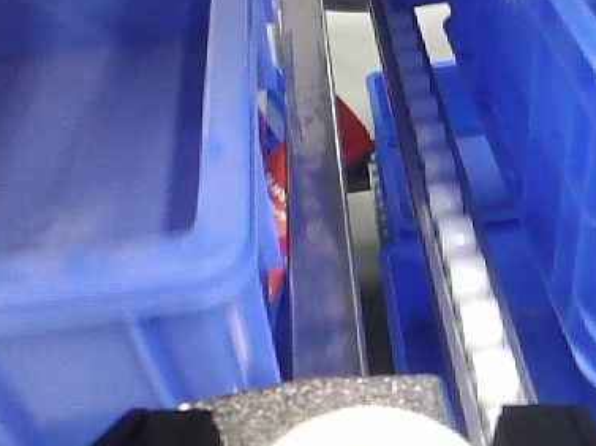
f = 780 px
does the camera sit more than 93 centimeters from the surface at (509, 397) nope
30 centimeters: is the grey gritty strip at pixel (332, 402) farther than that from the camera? nope
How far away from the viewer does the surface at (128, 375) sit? 27.3 centimeters
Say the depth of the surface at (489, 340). 41.4 centimeters
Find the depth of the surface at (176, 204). 51.7 centimeters
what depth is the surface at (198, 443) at 10.7 centimeters
